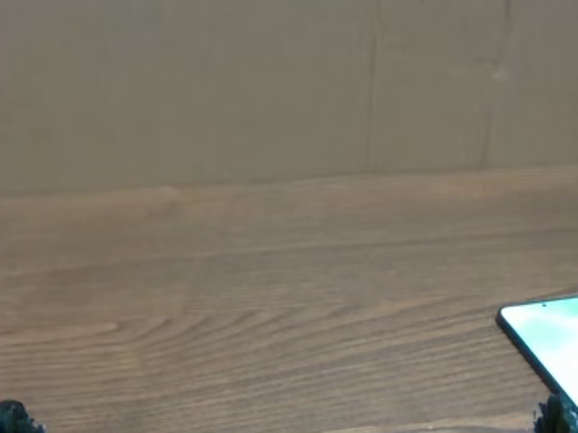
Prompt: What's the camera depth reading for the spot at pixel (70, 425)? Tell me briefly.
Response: Looking through the camera, the spot at pixel (70, 425) is about 303 mm away.

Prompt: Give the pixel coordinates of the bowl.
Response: No bowl in view, so I can't say.

